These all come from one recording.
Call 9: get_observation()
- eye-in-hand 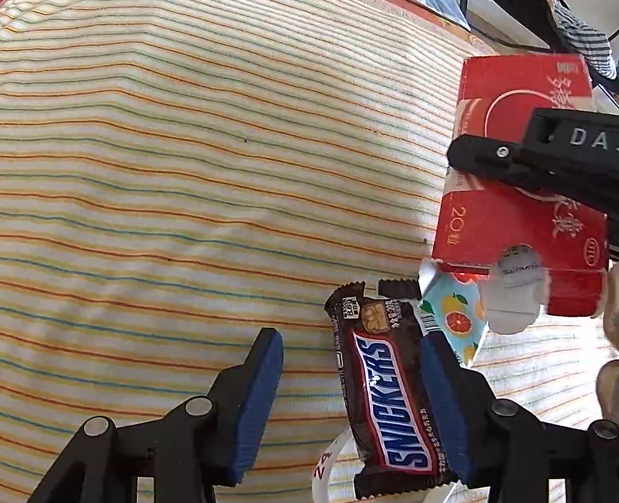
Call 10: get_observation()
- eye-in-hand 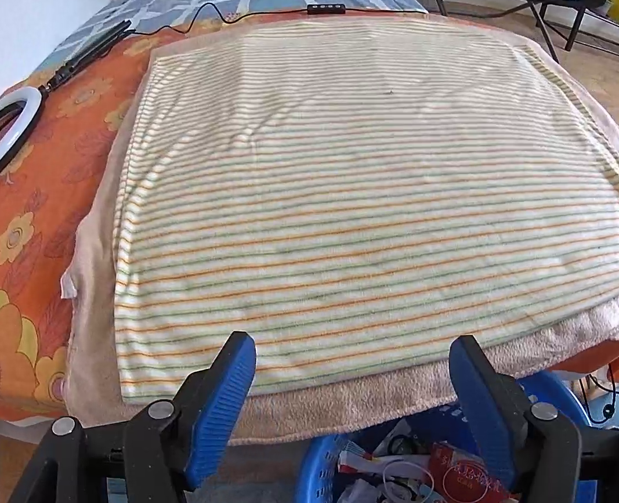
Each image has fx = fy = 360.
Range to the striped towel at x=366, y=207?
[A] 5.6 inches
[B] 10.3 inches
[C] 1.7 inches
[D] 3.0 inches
B
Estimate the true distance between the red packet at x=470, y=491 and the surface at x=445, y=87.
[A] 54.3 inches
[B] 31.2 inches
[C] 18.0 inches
C
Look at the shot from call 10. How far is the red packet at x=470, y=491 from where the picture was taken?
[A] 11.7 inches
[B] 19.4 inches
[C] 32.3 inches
A
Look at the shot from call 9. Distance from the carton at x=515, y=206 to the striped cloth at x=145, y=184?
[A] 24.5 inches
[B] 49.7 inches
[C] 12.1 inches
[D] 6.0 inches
D
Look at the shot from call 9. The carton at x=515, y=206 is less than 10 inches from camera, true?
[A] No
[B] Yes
B
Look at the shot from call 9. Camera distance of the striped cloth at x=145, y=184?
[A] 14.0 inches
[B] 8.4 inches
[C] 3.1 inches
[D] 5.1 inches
D
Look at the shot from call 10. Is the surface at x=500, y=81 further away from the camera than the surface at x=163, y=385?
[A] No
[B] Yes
B
